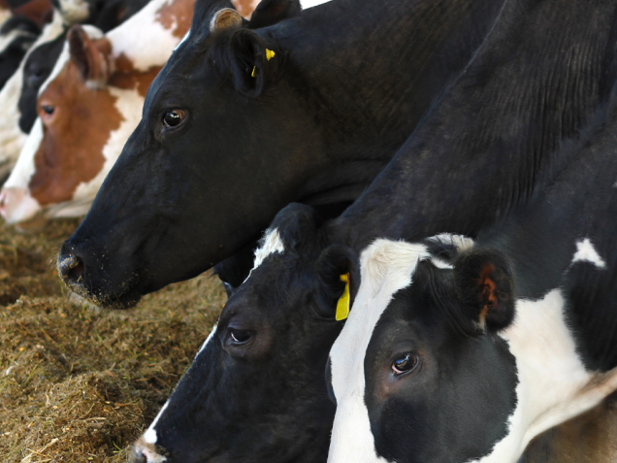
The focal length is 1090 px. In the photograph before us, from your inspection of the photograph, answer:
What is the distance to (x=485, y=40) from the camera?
3.24 meters

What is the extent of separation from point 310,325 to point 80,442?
86cm

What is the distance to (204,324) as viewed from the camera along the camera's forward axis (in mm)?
4510

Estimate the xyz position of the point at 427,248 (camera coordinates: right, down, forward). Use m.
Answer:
(0.30, 0.04, 2.73)

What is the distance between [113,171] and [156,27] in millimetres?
1610

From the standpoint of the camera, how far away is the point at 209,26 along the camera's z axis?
3.84 m

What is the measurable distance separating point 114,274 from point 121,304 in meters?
0.16

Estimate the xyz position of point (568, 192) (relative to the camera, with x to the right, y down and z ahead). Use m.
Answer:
(0.67, -0.10, 2.81)

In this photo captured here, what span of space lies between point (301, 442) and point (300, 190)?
0.95m

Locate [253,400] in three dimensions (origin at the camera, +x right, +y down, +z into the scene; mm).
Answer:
(-160, 492, 3147)

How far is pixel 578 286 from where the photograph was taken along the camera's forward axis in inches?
107

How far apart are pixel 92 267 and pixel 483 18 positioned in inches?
63.4

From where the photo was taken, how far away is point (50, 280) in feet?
17.9

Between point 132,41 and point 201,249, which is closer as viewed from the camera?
point 201,249

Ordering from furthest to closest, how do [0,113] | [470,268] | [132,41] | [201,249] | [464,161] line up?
[0,113] > [132,41] > [201,249] > [464,161] > [470,268]

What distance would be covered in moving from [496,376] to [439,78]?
4.80ft

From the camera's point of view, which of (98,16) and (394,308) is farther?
(98,16)

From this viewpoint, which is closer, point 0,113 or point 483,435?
point 483,435

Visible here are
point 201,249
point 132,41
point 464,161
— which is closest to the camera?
point 464,161

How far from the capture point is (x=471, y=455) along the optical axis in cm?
253

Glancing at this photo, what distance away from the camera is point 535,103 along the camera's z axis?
3.06m

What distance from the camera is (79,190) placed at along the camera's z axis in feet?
18.0

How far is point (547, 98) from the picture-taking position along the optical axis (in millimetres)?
3059
